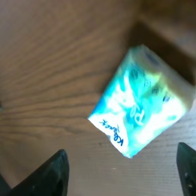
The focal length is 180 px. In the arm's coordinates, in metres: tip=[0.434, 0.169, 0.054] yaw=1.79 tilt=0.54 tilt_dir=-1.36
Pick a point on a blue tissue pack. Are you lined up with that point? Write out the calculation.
Blue tissue pack: pixel (140, 101)
Where the gripper would land: (139, 134)
Error right in the picture ≈ -0.001 m
Error up in the picture ≈ 0.024 m
Picture right, in the arm's axes = (cos(yaw), sin(yaw)) = (cos(1.79), sin(1.79)) = (-0.217, 0.976)
Picture up, in the arm's axes = (-sin(yaw), cos(yaw)) = (-0.976, -0.217)
Move = error right × picture right + error up × picture up = -0.001 × (-0.217, 0.976) + 0.024 × (-0.976, -0.217) = (-0.023, -0.006) m
Goal = tip + move = (0.434, 0.169) + (-0.023, -0.006) = (0.411, 0.163) m
Distance to move = √((-0.023)² + (-0.006)²) = 0.024 m
Lined up (within 0.02 m)? 0.024 ≥ 0.02, so no
